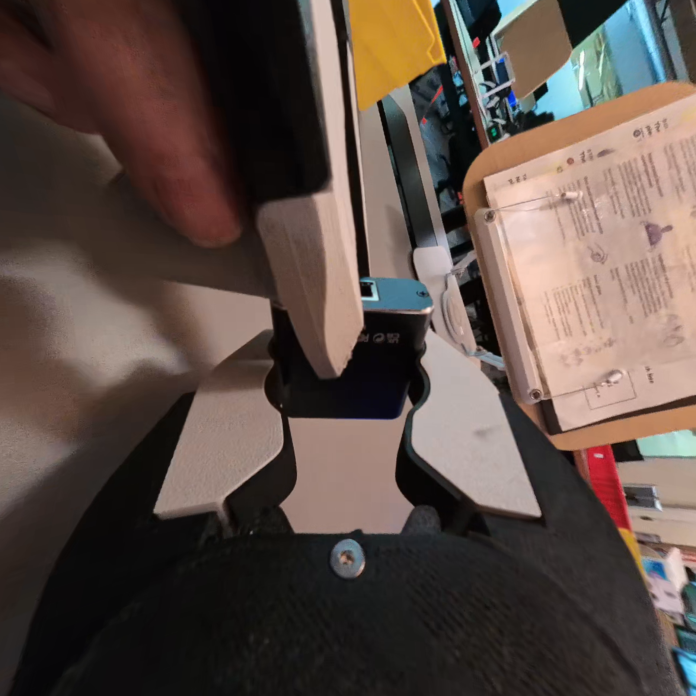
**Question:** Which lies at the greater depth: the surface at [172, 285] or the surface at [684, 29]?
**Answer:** The surface at [684, 29]

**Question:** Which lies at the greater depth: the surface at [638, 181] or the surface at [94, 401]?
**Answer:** The surface at [638, 181]

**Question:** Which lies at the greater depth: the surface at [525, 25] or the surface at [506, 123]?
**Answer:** The surface at [506, 123]

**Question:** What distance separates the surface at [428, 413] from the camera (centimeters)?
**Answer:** 8.4 cm

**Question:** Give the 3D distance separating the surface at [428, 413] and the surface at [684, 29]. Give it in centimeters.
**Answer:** 865.4 cm

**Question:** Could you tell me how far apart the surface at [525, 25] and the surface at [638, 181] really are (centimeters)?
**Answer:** 179.1 cm

